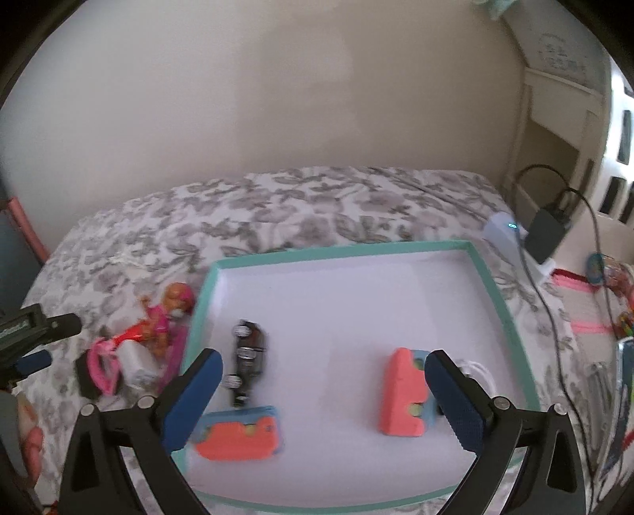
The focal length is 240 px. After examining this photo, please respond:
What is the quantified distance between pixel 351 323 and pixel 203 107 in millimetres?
508

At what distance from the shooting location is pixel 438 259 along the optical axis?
0.251m

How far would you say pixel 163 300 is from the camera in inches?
8.56

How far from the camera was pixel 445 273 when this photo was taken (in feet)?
0.800

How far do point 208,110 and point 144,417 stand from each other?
542mm

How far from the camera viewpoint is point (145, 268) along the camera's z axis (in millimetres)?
303

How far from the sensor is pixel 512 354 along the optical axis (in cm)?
16.4

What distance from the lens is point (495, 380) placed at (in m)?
0.163

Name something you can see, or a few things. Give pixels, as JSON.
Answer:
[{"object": "white furniture panel", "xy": [562, 54]}]

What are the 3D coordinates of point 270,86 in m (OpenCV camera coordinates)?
(-0.097, -0.367, 0.348)

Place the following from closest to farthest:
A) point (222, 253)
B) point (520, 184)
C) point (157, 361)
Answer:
1. point (157, 361)
2. point (222, 253)
3. point (520, 184)

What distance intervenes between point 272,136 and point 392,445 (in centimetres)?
52.4

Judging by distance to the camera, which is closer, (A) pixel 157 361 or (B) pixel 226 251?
(A) pixel 157 361

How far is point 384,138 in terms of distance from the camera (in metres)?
0.416

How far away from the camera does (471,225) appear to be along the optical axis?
29.6 cm

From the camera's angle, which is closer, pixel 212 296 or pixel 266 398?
pixel 266 398

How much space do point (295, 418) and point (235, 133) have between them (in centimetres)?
50.9

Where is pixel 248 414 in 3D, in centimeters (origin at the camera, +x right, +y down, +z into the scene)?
(-5.4, 10.0, 15.4)
